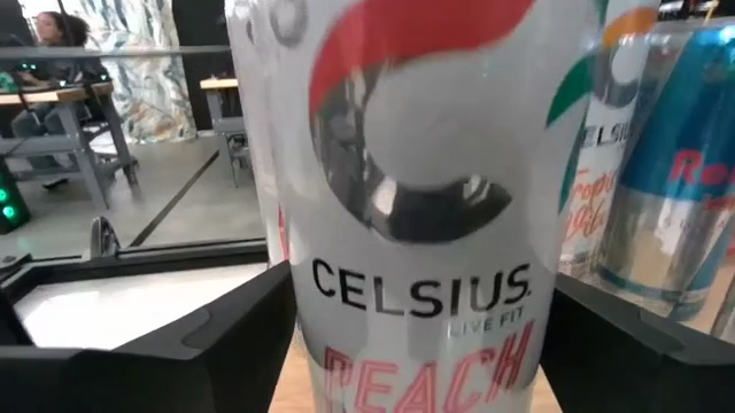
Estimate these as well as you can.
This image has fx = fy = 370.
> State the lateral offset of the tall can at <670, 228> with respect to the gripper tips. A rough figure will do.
0.12 metres right, approximately.
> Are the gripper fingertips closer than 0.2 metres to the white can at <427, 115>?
yes
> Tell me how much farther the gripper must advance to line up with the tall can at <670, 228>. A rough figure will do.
Approx. 0.06 metres.
